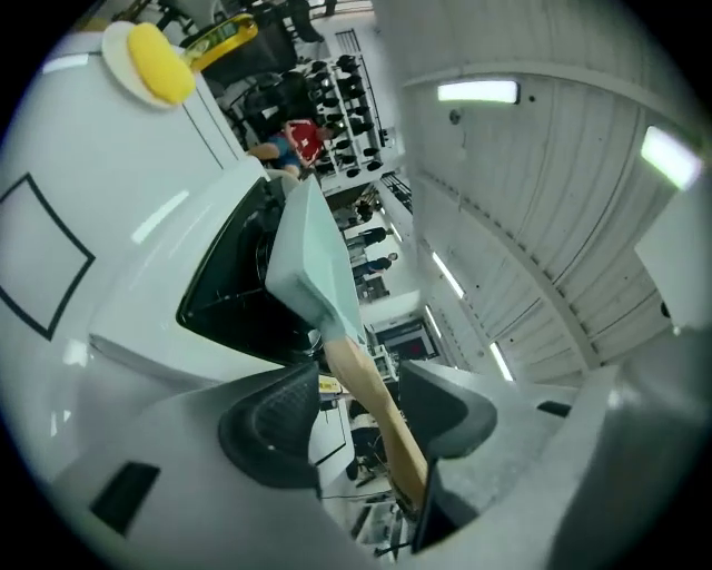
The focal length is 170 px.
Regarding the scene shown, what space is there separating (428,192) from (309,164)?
2828 mm

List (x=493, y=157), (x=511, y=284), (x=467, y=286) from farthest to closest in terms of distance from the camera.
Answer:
(x=467, y=286) → (x=511, y=284) → (x=493, y=157)

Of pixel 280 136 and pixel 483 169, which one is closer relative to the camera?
pixel 280 136

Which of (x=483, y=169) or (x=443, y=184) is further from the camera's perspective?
(x=443, y=184)

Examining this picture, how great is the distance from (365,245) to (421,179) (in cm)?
211.0

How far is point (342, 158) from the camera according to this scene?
234.9cm

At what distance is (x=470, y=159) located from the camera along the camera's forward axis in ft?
5.922

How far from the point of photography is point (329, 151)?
220.2cm

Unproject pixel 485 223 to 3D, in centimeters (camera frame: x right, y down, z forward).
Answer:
(180.6, -85.1, 196.4)

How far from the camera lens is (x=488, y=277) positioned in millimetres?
2428

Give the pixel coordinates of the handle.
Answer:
(373, 395)

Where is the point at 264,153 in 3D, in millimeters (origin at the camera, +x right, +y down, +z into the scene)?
(-825, -1159, 1159)

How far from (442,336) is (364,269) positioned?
293.6 centimetres

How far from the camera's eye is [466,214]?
2.229 meters

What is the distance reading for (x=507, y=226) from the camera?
1.685 m

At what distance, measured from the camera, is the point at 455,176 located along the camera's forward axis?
2.303 m

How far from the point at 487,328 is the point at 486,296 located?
29.54 inches

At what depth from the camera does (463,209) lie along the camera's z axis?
2.253m
